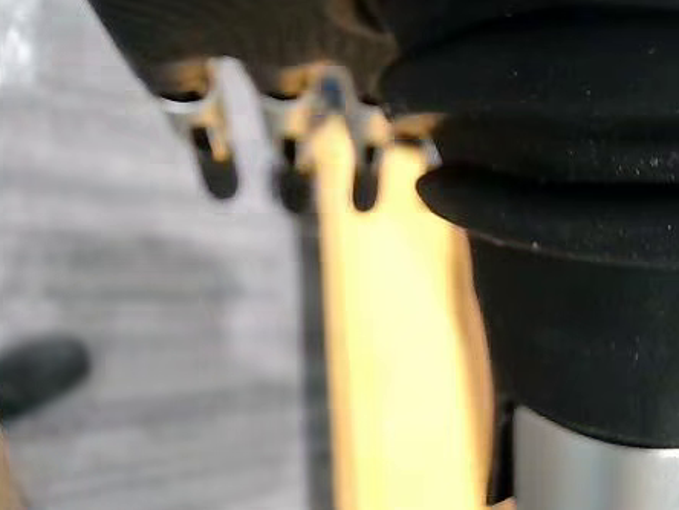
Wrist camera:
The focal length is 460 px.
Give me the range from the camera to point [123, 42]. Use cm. Estimated at 10.2 centimeters.
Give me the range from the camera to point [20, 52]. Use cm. Estimated at 50.3 centimeters.
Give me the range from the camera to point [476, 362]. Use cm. Estimated at 48.7 centimeters.
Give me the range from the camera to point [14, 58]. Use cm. Estimated at 49.8 centimeters.
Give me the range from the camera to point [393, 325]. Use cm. Estimated at 45.2 centimeters.
